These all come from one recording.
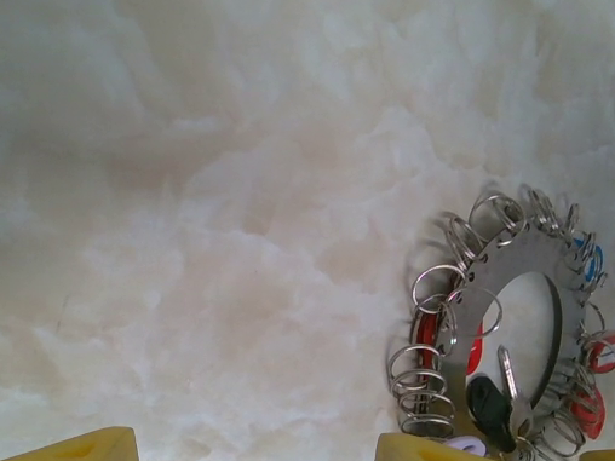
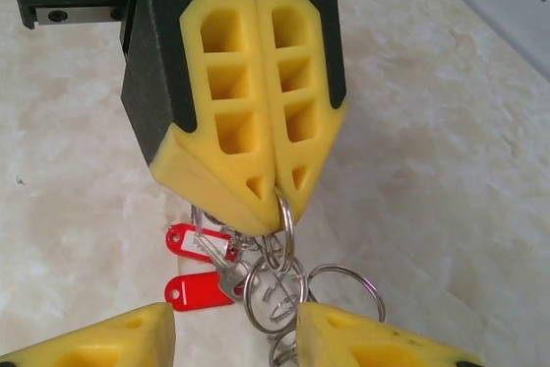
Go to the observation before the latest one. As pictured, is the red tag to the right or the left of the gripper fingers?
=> Right
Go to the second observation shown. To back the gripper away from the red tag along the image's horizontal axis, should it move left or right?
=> Right
